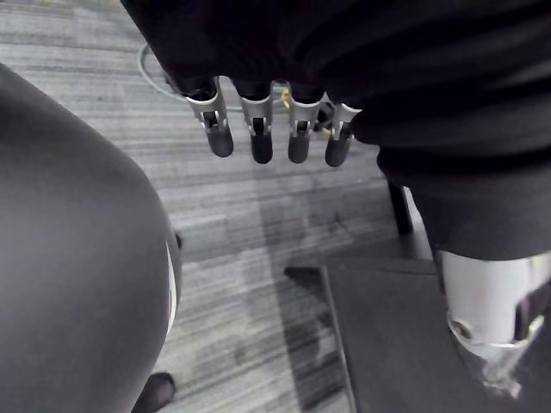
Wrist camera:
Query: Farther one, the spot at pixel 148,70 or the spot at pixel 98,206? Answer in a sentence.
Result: The spot at pixel 148,70, it's more distant.
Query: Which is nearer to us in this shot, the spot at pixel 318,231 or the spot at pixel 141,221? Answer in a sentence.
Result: It looks like the spot at pixel 141,221 is nearer.
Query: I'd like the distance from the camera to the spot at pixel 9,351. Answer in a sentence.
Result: It's 8.9 centimetres away.
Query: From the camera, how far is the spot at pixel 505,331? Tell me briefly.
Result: About 7.7 centimetres from the camera.
